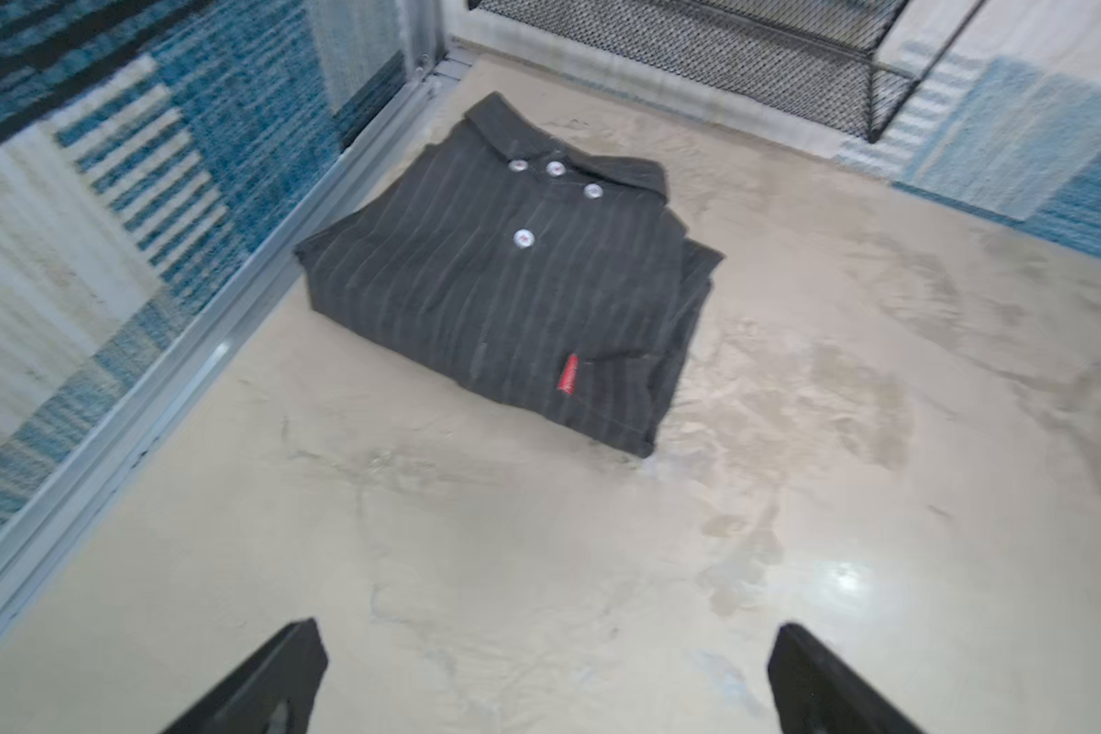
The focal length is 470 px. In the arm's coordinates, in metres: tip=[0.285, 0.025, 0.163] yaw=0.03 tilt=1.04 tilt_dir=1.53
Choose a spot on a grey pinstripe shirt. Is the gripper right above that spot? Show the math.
Grey pinstripe shirt: at (529, 276)
Where the gripper would land: (501, 684)
Error right in the image ≈ 0.008 m
Error up in the image ≈ 0.203 m
Image right, in the arm's axes = (cos(yaw), sin(yaw)) = (cos(0.03), sin(0.03)) = (1.000, 0.030)
Image up, in the arm's axes = (-sin(yaw), cos(yaw)) = (-0.030, 1.000)
Move = error right × image right + error up × image up = 0.008 × (1.000, 0.030) + 0.203 × (-0.030, 1.000) = (0.002, 0.203) m
New position = tip + move = (0.285, 0.025) + (0.002, 0.203) = (0.287, 0.228) m
Distance to move = √(0.002² + 0.203²) = 0.203 m
Lined up (within 0.02 m)? 0.203 ≥ 0.02, so no
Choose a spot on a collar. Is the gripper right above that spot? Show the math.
Collar: at (515, 137)
Where the gripper would land: (501, 684)
Error right in the image ≈ -0.003 m
Error up in the image ≈ 0.331 m
Image right, in the arm's axes = (cos(yaw), sin(yaw)) = (cos(0.03), sin(0.03)) = (1.000, 0.030)
Image up, in the arm's axes = (-sin(yaw), cos(yaw)) = (-0.030, 1.000)
Move = error right × image right + error up × image up = -0.003 × (1.000, 0.030) + 0.331 × (-0.030, 1.000) = (-0.013, 0.331) m
New position = tip + move = (0.285, 0.025) + (-0.013, 0.331) = (0.272, 0.356) m
Distance to move = √((-0.013)² + 0.331²) = 0.331 m
Lined up (within 0.02 m)? 0.331 ≥ 0.02, so no
